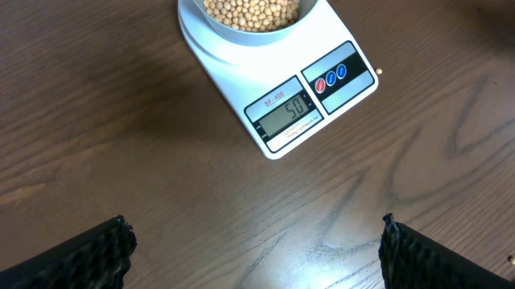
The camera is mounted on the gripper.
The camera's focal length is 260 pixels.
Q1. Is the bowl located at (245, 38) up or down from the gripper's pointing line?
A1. up

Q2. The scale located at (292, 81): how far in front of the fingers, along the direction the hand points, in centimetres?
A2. 20.1 centimetres

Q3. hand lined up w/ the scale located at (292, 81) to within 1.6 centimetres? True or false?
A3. false

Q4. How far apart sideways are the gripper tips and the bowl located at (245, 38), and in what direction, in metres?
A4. left 0.011 metres

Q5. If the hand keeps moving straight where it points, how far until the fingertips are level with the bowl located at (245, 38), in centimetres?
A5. 16.5 centimetres

